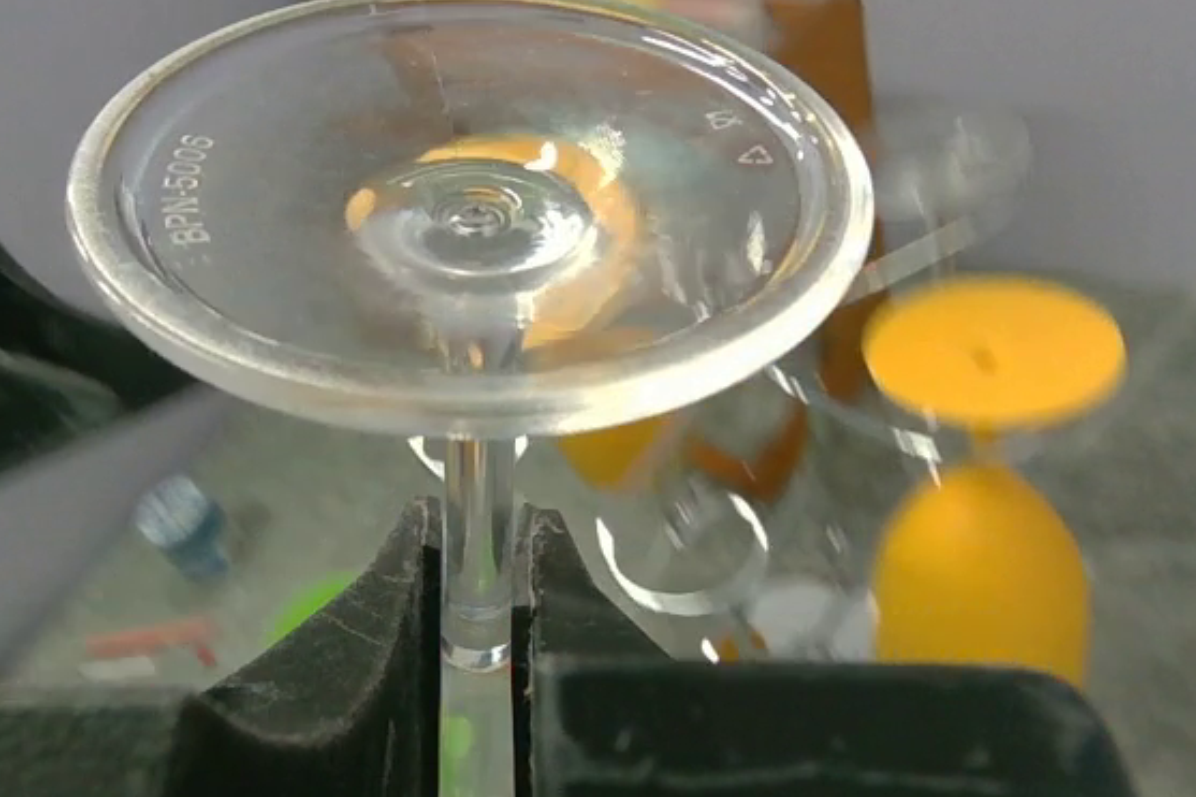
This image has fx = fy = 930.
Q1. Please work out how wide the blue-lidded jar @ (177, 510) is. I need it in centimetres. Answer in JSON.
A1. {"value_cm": 5.8}

